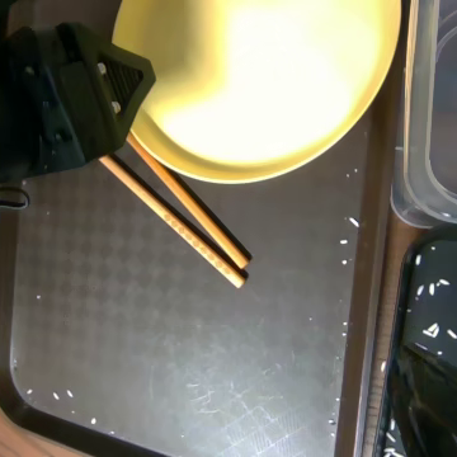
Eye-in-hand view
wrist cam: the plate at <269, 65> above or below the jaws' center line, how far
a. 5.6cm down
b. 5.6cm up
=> b
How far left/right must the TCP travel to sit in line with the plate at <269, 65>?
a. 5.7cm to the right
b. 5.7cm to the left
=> a
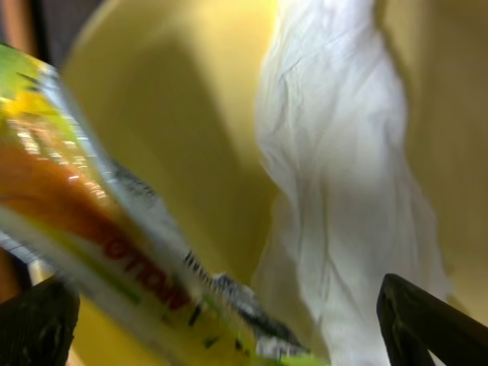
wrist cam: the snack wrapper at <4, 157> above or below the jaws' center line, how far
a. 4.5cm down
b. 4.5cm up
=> b
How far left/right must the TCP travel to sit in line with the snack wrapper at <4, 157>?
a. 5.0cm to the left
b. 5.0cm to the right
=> a
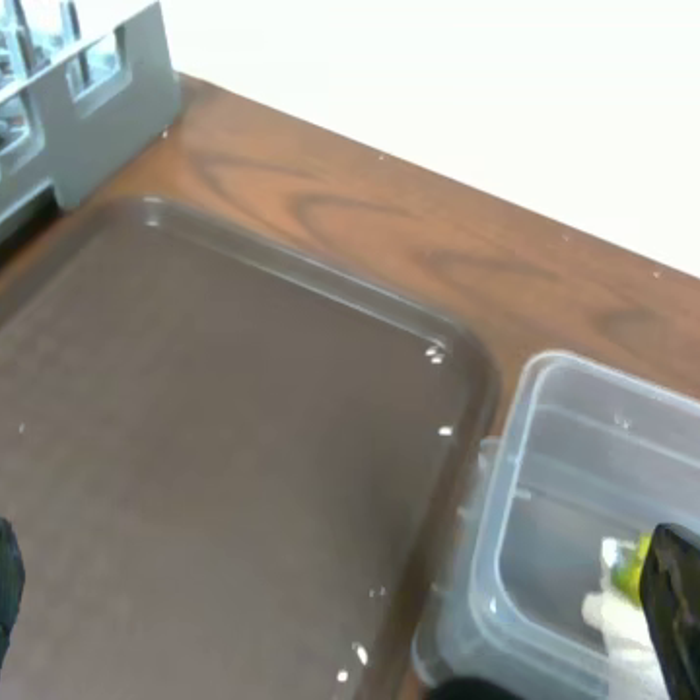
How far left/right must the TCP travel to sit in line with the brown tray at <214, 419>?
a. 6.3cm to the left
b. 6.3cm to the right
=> a
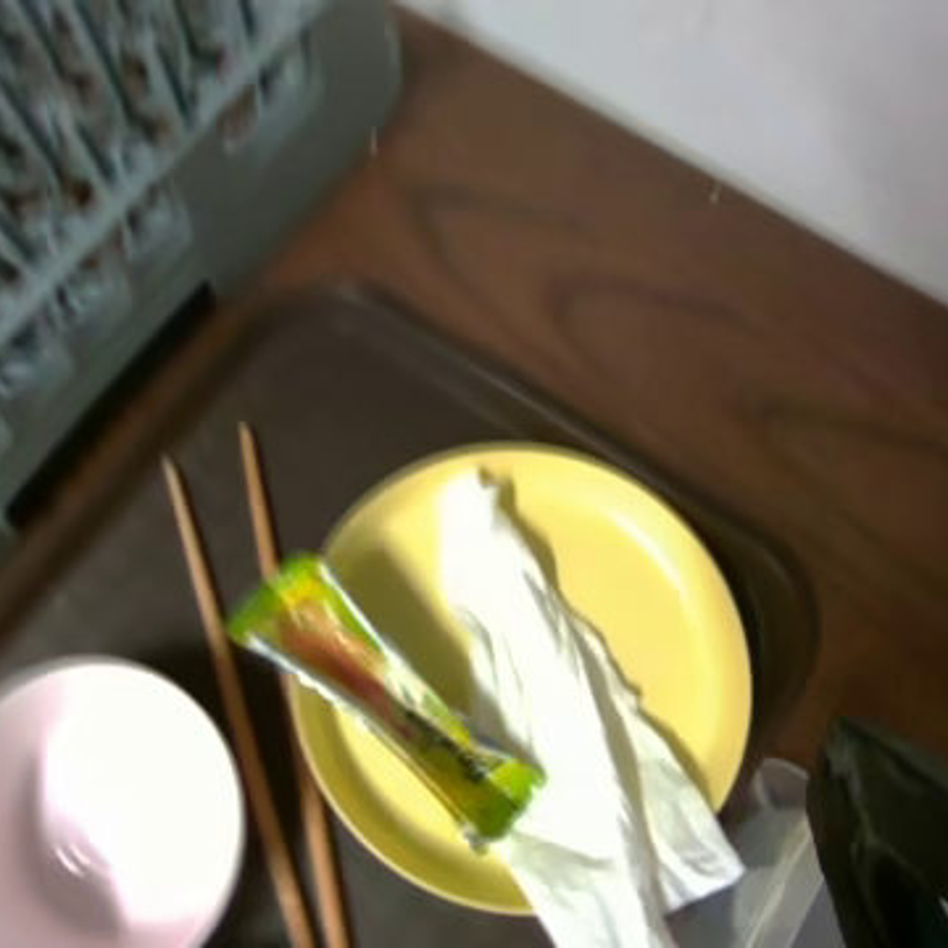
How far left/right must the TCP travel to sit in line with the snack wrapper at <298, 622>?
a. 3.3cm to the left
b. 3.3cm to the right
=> a
